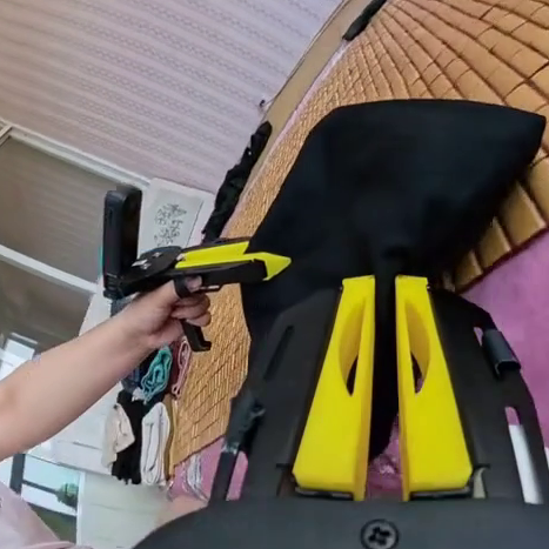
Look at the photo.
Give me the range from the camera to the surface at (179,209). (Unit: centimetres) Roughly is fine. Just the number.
242
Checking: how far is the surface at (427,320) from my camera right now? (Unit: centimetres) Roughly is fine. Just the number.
9
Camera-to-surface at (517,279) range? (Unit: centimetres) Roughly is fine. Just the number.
15
